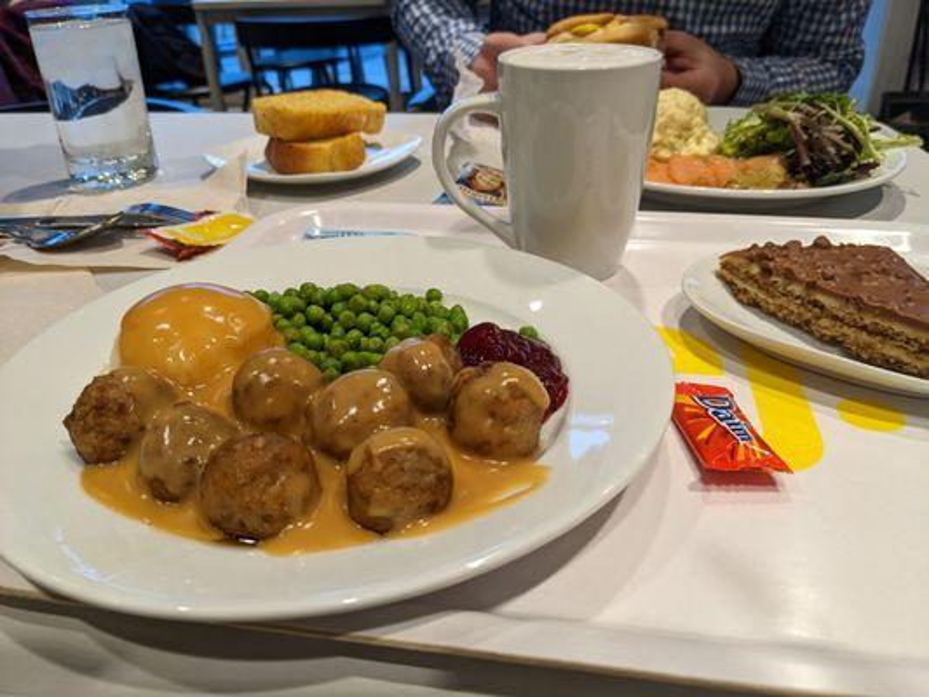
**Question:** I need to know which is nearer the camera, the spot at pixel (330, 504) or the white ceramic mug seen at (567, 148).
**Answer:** the spot at pixel (330, 504)

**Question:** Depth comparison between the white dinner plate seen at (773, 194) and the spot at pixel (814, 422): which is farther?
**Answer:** the white dinner plate seen at (773, 194)

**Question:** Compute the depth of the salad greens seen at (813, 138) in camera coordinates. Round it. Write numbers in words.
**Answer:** eighty-one centimetres

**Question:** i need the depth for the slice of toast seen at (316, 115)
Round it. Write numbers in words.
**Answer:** eighty-three centimetres

